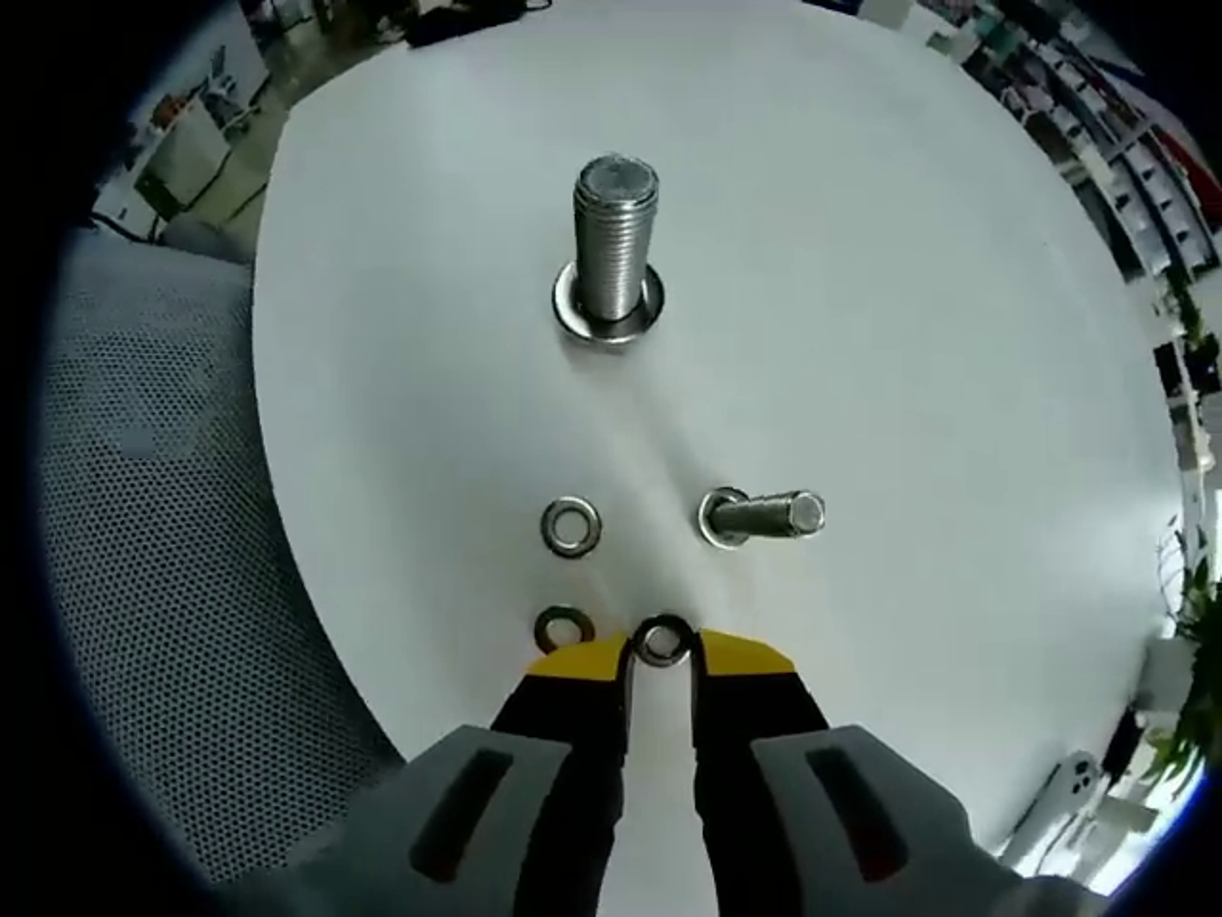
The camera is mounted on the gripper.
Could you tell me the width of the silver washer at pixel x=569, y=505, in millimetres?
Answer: 19 millimetres
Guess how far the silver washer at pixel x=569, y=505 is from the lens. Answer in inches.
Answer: 5 inches
